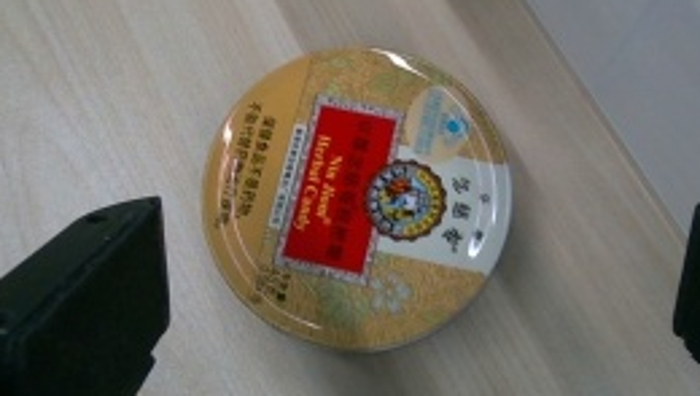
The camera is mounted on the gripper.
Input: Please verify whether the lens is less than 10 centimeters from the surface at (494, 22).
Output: No.
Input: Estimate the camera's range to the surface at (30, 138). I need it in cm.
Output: 16.2 centimeters.
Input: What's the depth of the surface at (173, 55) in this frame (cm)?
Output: 16.5 centimeters.
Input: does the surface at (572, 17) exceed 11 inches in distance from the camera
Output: No.
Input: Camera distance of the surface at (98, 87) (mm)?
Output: 165 millimeters.
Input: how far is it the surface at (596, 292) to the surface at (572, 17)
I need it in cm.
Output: 7.6 centimeters.
